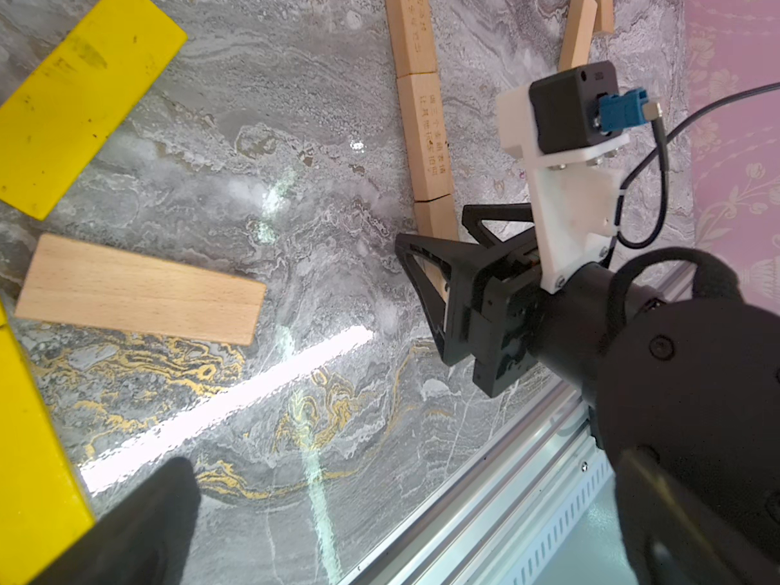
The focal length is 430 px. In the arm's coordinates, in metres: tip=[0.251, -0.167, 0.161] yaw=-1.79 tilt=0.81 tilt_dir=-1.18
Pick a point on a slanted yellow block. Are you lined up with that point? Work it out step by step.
Slanted yellow block: pixel (32, 147)
Going straight down, the gripper lands at: (213, 336)
Offset right in the picture ≈ -0.061 m
Offset up in the picture ≈ 0.076 m
Picture right, in the arm's axes = (cos(yaw), sin(yaw)) = (cos(-1.79), sin(-1.79)) = (-0.217, -0.976)
Picture up, in the arm's axes = (-sin(yaw), cos(yaw)) = (0.976, -0.217)
Move = offset right · picture right + offset up · picture up = -0.061 · (-0.217, -0.976) + 0.076 · (0.976, -0.217) = (0.087, 0.043) m
Target = tip + move = (0.251, -0.167) + (0.087, 0.043) = (0.338, -0.124) m
Distance to move = √(0.087² + 0.043²) = 0.097 m
Lined up (within 0.02 m)? 0.097 ≥ 0.02, so no
